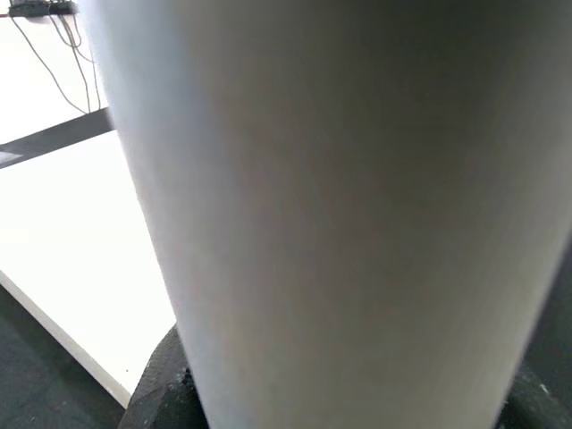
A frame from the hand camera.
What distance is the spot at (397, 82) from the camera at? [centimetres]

about 3.8 centimetres

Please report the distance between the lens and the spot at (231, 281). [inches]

about 2.1 inches

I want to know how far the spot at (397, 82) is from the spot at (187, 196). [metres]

about 0.030 metres

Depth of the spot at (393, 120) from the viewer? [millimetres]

about 40 millimetres

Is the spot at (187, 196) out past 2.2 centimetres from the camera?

yes

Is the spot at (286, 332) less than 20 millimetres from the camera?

no

